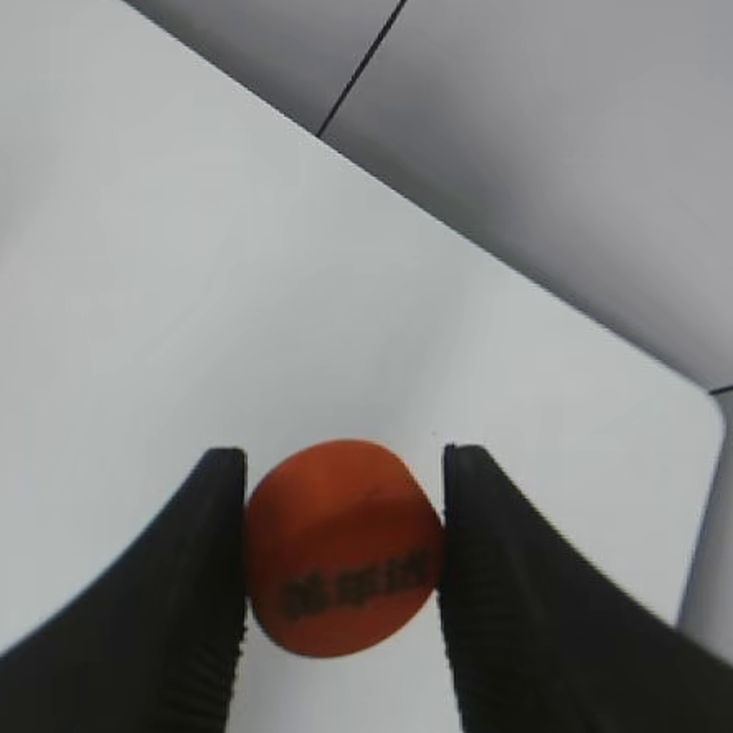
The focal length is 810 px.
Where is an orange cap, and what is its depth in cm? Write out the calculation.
Location: (344, 547)
Edges: (345, 439), (345, 656)
Size in the image = 656 − 439 = 217 px
True size ≈ 3.0 cm
Depth = focal length × true size ÷ size in the image = 810 × 3.0 ÷ 217 = 11.2 cm
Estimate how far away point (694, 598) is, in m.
0.61
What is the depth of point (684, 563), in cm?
57.1
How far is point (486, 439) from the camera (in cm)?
54.9
